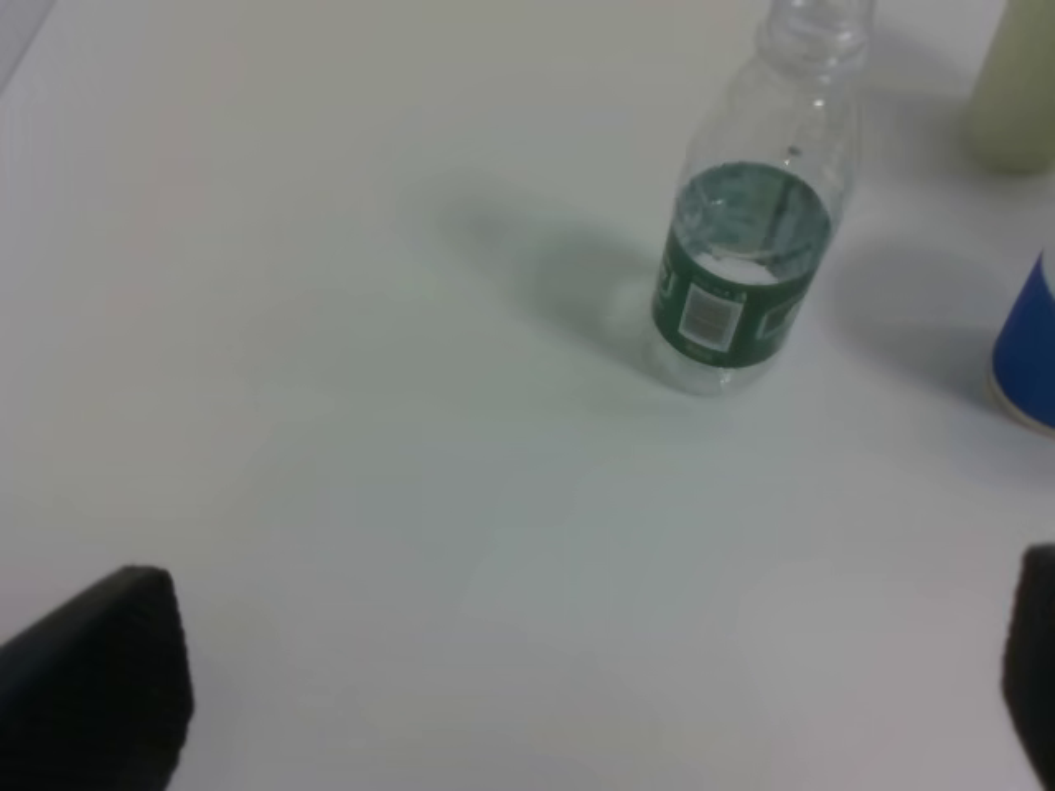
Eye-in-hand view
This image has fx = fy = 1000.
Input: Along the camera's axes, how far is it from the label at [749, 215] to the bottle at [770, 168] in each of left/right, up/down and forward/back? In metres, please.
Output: right 0.005 m, then up 0.014 m, then back 0.007 m
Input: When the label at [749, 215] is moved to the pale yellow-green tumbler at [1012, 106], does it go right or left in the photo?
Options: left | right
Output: right
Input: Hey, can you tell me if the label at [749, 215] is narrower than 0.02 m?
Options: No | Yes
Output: No
